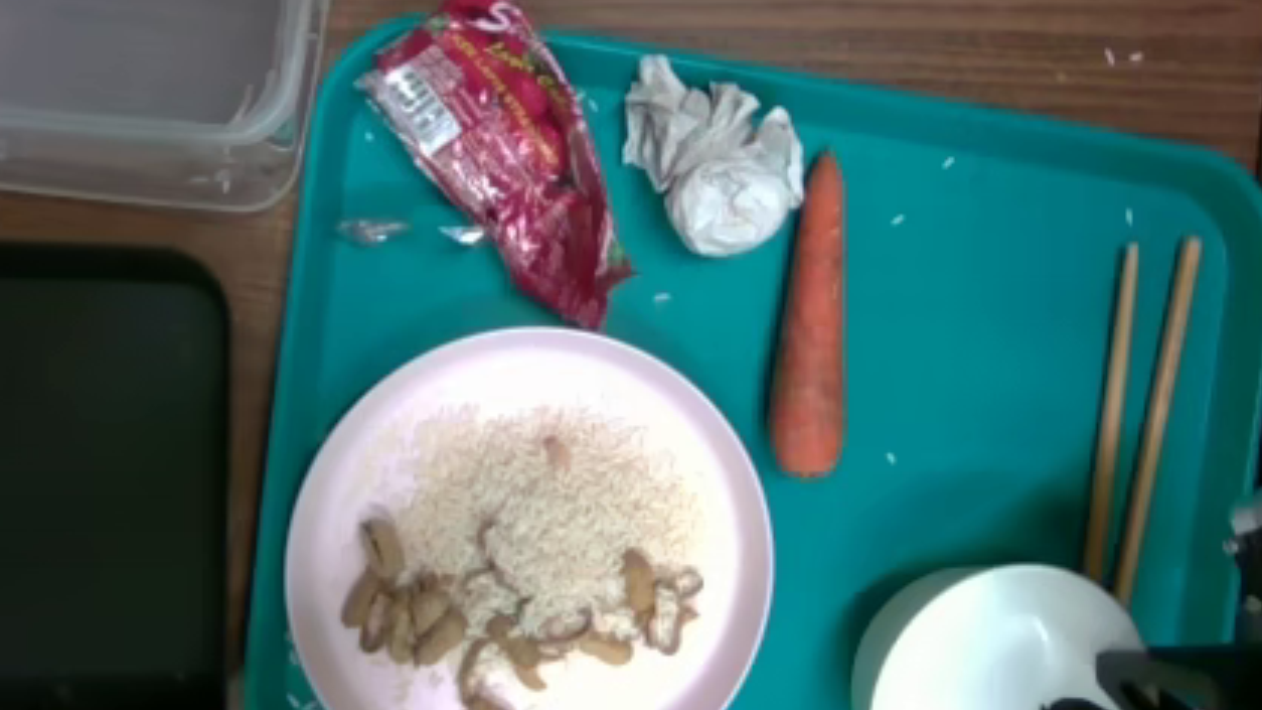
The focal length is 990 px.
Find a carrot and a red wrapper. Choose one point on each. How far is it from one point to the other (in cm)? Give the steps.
Carrot: pixel (810, 367), depth ≈ 38.2 cm
Red wrapper: pixel (469, 86), depth ≈ 36.7 cm
Gap across the image ≈ 16.8 cm
Depth gap = 38.2 − 36.7 = 1.5 cm
Straight-line distance = √(gap across the image² + depth gap²) = √(16.8² + 1.5²) = 16.9 cm
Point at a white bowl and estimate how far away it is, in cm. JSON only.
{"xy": [985, 642], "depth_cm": 39.7}
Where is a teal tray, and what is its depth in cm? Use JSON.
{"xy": [1003, 200], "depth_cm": 41.6}
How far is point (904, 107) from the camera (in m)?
0.397
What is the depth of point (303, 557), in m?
0.368
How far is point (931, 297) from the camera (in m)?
0.412
